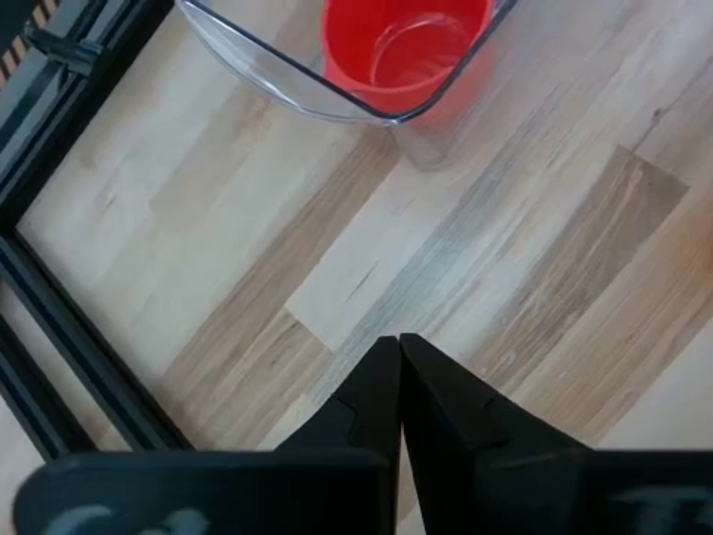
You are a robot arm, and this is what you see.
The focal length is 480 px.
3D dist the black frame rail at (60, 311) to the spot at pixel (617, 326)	0.346 m
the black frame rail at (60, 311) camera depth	0.329 m
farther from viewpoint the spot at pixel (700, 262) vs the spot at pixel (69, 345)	The spot at pixel (69, 345)
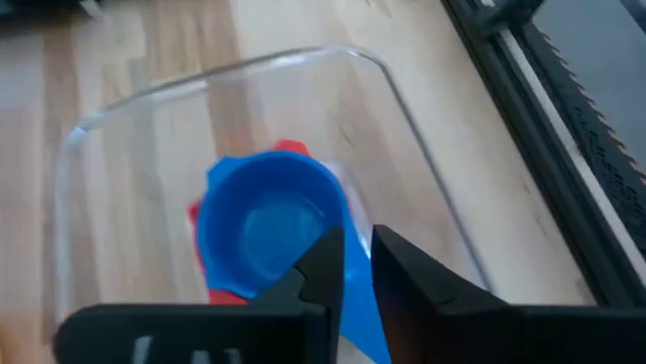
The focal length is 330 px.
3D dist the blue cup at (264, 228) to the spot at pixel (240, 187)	0.029 m
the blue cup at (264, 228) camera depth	0.201 m
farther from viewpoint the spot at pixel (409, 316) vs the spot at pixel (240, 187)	The spot at pixel (240, 187)
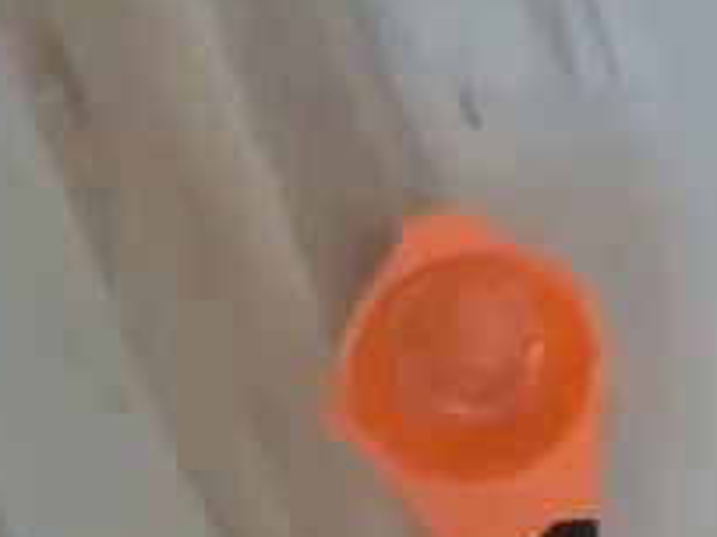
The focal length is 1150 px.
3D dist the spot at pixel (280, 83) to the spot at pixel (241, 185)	0.025 m
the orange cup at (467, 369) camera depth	0.274 m
